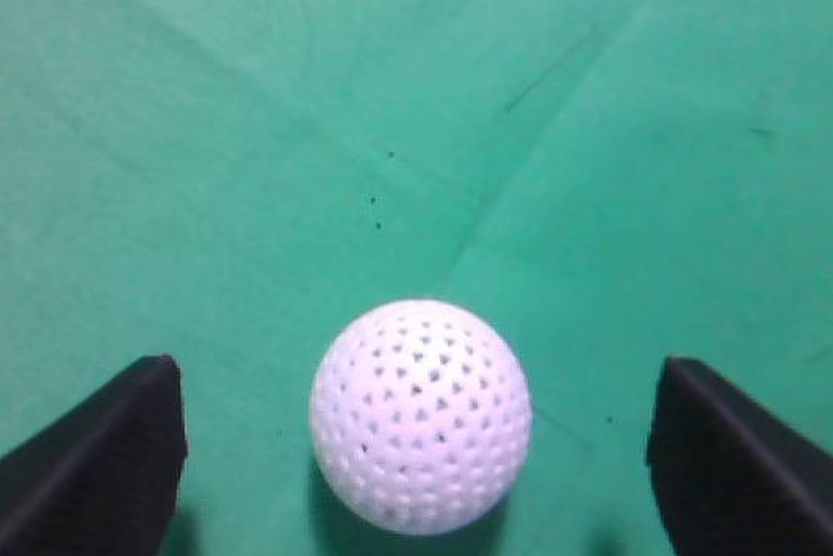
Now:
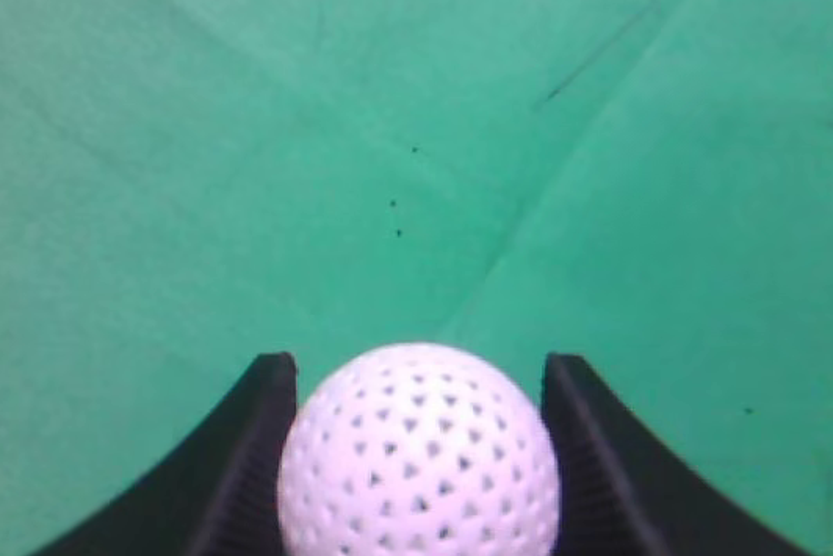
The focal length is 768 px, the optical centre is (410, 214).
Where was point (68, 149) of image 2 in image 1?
[94, 156]
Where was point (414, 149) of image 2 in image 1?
[391, 154]
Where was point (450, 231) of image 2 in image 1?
[423, 224]
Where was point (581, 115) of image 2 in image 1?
[536, 124]
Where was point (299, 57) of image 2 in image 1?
[292, 77]
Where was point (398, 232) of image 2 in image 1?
[378, 225]
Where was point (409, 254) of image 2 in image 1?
[387, 244]
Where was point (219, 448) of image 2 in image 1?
on the gripper
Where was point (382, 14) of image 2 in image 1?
[363, 41]
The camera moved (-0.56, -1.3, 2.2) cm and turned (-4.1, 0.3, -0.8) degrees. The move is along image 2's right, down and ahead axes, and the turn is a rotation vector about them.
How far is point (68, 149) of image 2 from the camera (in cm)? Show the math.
In image 1: (94, 156)
Lens distortion: small
Corrected for the turn = (94, 156) rotated by (4.1, -0.3, 0.8) degrees = (88, 96)
Shift in y = 96 − 149 = -53 px
Pixels from centre = 96 − 214 = -118 px
Depth = (focal length × move down − pixels from centre × move ahead) / shift = (768 × (-1.3) − (-118) × 2.2) / (-53) = (-998.4 − (-259.6)) / (-53) = -738.8 / (-53) = 13.9 cm
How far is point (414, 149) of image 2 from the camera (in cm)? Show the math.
In image 1: (391, 154)
Lens distortion: small
Corrected for the turn = (391, 154) rotated by (4.1, -0.3, 0.8) degrees = (388, 98)
Shift in y = 98 − 149 = -51 px
Pixels from centre = 98 − 214 = -116 px
Depth = (focal length × move down − pixels from centre × move ahead) / shift = (768 × (-1.3) − (-116) × 2.2) / (-51) = (-998.4 − (-255.2)) / (-51) = -743.2 / (-51) = 14.6 cm
